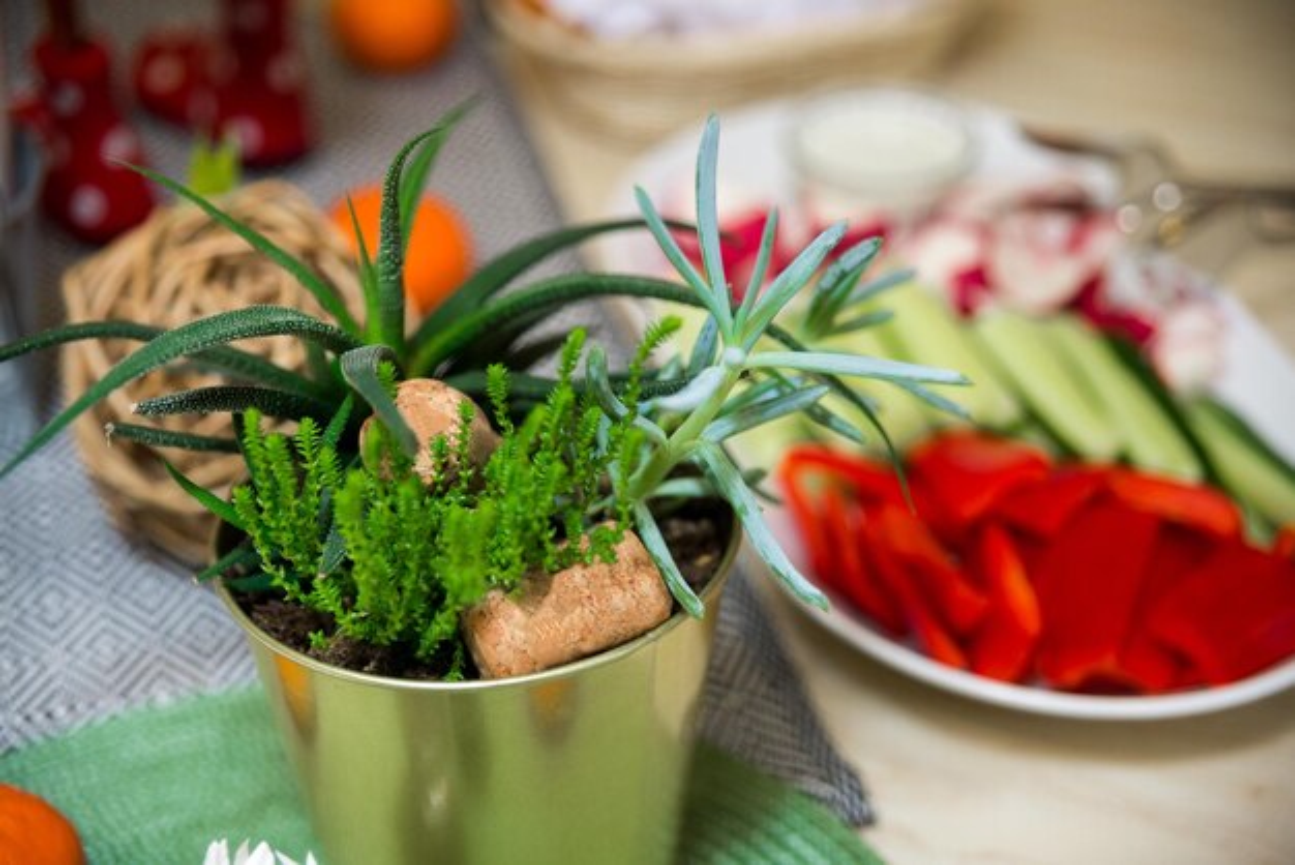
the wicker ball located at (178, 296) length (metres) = 0.101
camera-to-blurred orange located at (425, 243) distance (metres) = 0.709
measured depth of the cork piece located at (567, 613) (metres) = 0.470
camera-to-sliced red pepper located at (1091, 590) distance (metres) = 0.602
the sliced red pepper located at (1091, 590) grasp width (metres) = 0.028
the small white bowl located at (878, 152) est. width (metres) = 0.068
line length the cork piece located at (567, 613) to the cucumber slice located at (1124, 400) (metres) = 0.289
